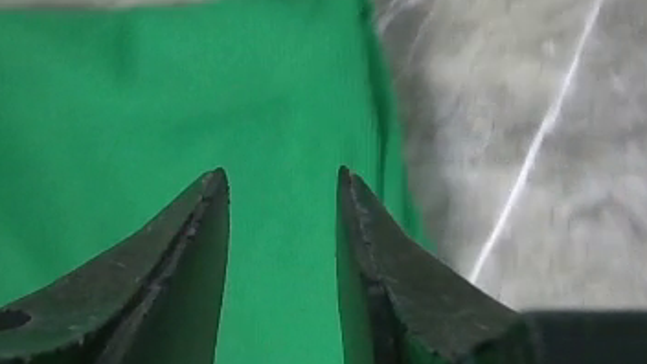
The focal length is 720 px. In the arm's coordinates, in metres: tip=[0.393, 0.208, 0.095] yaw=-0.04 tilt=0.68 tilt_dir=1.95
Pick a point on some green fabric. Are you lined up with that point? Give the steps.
Green fabric: at (46, 129)
Going straight down, the gripper lands at: (372, 92)
Gap right in the picture ~ -0.119 m
Gap up in the picture ~ -0.023 m
Picture right, in the arm's axes = (cos(yaw), sin(yaw)) = (cos(-0.04), sin(-0.04)) = (0.999, -0.040)
Picture up, in the arm's axes = (-sin(yaw), cos(yaw)) = (0.040, 0.999)
Move = gap right * picture right + gap up * picture up = -0.119 * (0.999, -0.040) + (-0.023) * (0.040, 0.999) = (-0.120, -0.018) m
New position = tip + move = (0.393, 0.208) + (-0.120, -0.018) = (0.273, 0.190) m
Distance to move = sqrt((-0.120)**2 + (-0.018)**2) = 0.121 m
Lined up (within 0.02 m)? 0.121 >= 0.02, so no
